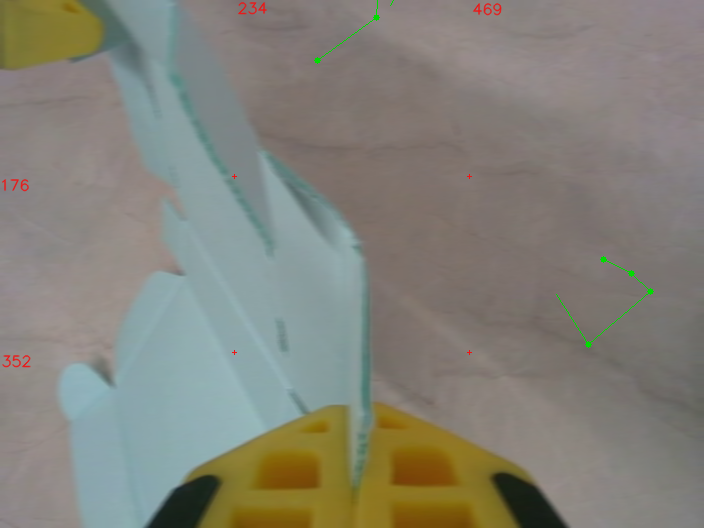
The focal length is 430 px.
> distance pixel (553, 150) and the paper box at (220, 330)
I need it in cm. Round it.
Around 26 cm, point to point.
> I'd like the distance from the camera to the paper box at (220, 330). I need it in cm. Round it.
About 27 cm.
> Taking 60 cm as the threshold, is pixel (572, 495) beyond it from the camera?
no
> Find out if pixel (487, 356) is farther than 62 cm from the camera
no
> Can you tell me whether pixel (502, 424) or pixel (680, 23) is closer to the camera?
Pixel (502, 424) is closer to the camera.
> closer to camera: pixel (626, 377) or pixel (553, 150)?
Pixel (626, 377) sits closer.
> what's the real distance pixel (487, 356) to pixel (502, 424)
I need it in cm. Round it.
It's about 4 cm.
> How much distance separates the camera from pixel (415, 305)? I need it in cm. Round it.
The depth is 29 cm.
